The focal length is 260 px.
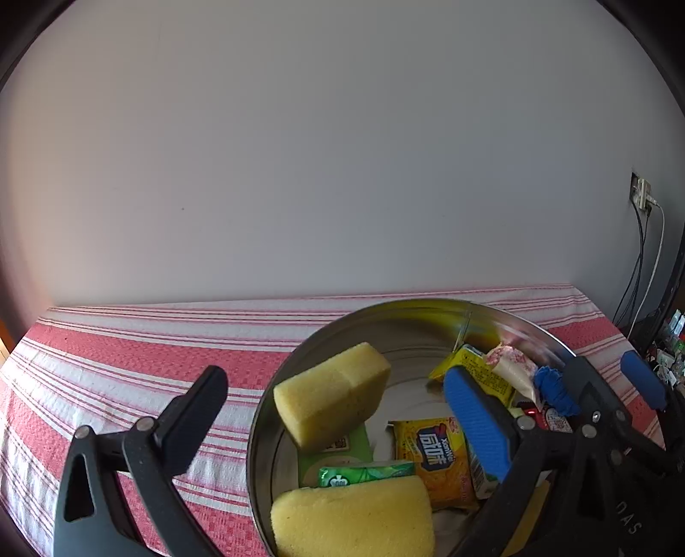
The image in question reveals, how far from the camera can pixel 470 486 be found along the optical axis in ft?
0.378

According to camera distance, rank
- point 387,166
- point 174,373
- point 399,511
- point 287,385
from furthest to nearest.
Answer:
1. point 387,166
2. point 174,373
3. point 287,385
4. point 399,511

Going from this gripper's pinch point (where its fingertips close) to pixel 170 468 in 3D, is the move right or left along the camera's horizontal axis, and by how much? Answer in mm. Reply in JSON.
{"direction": "left", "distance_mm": 48}

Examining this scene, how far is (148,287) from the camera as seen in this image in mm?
340

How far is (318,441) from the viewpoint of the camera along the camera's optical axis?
128 mm

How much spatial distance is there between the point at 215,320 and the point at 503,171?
42.6 cm

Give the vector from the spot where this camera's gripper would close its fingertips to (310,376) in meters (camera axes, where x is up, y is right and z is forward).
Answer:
(-0.009, -0.013, 0.000)

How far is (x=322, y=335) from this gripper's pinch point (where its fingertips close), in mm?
64

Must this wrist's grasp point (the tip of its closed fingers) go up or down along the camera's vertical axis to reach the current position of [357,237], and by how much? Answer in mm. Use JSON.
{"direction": "up", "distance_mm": 102}

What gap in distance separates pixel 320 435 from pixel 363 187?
0.828 feet

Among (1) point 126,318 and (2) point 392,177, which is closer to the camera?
(2) point 392,177

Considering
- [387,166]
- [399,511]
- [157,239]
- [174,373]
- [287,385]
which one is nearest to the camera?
[399,511]

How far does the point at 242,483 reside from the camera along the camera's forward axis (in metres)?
0.143

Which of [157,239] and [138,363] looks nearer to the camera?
[138,363]

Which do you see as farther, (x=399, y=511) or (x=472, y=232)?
(x=472, y=232)

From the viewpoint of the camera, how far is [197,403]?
2.94 inches

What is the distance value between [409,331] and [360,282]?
12.9cm

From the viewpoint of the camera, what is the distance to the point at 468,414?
0.270ft

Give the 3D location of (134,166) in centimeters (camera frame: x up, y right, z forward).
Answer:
(16.7, -26.8, 24.0)

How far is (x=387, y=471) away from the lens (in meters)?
0.108

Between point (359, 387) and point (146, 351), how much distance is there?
0.276 metres

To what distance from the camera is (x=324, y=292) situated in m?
0.360

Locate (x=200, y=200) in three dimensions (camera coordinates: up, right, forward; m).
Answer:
(0.113, -0.168, 0.278)

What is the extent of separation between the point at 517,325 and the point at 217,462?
285 millimetres

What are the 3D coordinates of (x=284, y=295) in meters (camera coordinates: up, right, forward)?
(-0.004, -0.072, 0.359)

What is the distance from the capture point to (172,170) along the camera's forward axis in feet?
0.830

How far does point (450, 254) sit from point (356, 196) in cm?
15.2
